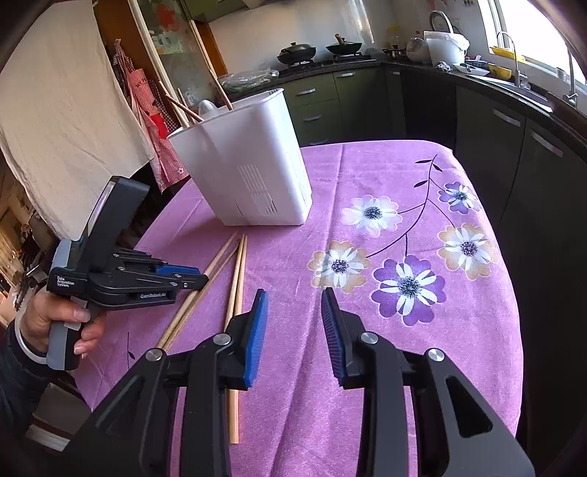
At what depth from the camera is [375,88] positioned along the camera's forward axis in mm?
1313

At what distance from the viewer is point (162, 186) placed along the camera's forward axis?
116.5 centimetres

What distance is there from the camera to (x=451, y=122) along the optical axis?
72.7 cm

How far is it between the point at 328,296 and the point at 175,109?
1.283m

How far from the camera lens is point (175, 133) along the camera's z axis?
23.0 centimetres

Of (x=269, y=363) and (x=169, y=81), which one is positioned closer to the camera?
(x=269, y=363)

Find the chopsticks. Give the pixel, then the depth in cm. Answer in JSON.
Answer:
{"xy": [239, 279], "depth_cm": 24.5}

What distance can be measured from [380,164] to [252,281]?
26.2 cm

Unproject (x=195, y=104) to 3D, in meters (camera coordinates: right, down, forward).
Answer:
(-0.616, -0.886, 1.163)

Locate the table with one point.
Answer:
[422,349]

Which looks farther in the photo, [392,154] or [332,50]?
[332,50]

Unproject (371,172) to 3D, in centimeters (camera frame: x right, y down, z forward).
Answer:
(12.2, -10.6, 31.8)

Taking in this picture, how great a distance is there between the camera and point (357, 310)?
0.609 feet

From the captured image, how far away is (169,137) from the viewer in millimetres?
218

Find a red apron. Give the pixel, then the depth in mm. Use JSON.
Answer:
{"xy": [147, 110], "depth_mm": 897}

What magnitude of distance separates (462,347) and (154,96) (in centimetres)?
148.8

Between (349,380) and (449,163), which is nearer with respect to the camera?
(349,380)

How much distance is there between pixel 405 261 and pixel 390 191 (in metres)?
0.116

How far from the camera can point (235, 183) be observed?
0.252 meters

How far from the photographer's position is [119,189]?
0.423 feet
